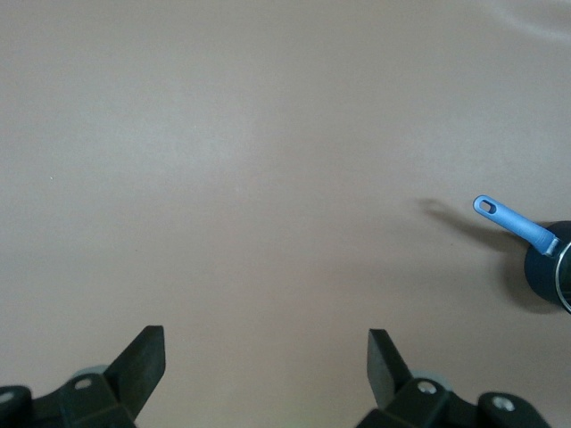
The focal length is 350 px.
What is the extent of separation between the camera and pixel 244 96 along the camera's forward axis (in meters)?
0.623

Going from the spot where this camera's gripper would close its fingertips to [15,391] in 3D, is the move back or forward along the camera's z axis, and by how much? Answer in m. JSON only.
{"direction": "back", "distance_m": 0.060}

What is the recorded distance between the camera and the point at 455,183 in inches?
24.92

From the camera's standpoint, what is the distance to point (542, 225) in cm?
63.8

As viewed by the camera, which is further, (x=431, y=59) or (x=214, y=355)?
(x=214, y=355)

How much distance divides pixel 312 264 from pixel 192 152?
30.6 centimetres

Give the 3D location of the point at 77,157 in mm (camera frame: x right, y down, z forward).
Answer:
(-394, -113, 640)

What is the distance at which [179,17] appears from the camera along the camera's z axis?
0.611m

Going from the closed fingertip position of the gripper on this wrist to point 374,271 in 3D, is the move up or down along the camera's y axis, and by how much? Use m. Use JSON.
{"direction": "down", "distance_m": 0.039}

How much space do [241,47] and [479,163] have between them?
0.480 m

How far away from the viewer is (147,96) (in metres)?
0.626

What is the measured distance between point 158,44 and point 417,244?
59.9 cm

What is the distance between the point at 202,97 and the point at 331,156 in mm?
258

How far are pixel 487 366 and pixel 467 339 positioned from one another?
0.068 m

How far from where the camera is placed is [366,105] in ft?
2.038

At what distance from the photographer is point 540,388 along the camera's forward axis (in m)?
0.669

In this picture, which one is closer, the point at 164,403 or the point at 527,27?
the point at 527,27

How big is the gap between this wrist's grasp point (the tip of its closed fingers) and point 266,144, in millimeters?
508

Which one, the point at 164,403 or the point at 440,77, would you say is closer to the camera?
the point at 440,77

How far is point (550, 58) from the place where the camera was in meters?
0.608

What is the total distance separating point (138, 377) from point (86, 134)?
63.8 cm

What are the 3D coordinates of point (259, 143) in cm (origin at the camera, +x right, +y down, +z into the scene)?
(-5.3, -13.6, 63.1)

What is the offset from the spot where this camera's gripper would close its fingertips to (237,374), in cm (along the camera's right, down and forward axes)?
(-8.9, 24.6, 51.5)

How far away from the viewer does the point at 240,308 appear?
66.5cm

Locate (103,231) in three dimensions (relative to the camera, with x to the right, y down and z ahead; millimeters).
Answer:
(-351, 26, 654)
